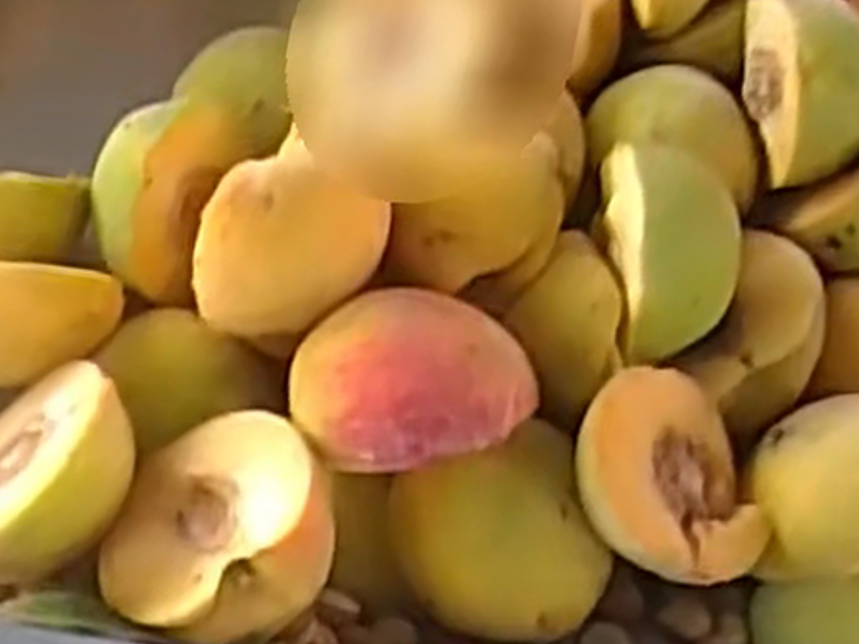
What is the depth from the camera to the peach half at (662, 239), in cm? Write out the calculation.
Edge pixels: (628, 142), (669, 358)
True size across the line of sight: about 5.6 cm
Size in pixels = sqrt((669 - 628)^2 + (358 - 142)^2) = 220 px
Focal length: about 1440 px
Depth = focal length * true size / size in pixels = 1440 * 5.6 / 220 = 36.7 cm
